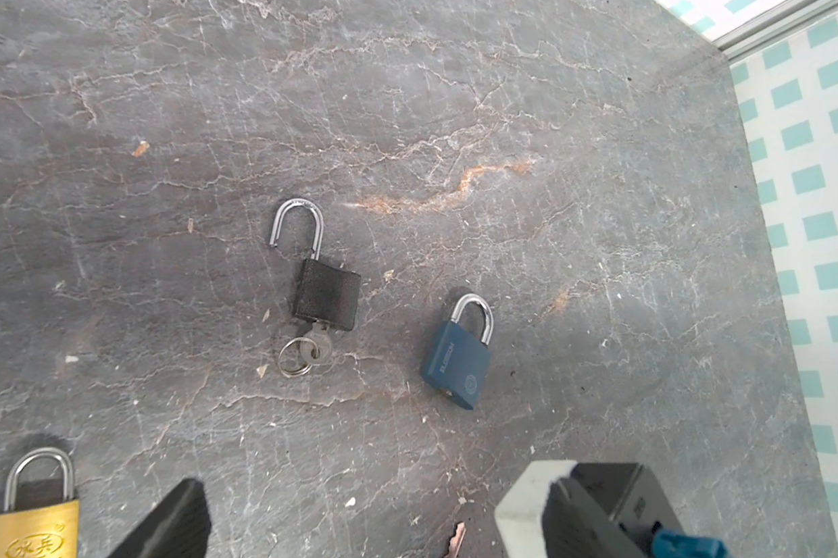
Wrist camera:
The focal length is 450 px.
The range from the camera to the brass padlock located at <33, 547> is 6.1 in.
Looking down the gripper's axis, the fingertips are behind the black padlock located at <325, 294> by 5.3 in.
To point right at the brass padlock located at <33, 547>, the image-frame shift for the gripper is down.
In the pointing direction, the distance still to close between the jaws and the blue padlock located at <457, 360> is 5.7 in.
Taken left-right from the claw, the blue padlock located at <457, 360> is located 2.0 in to the right.
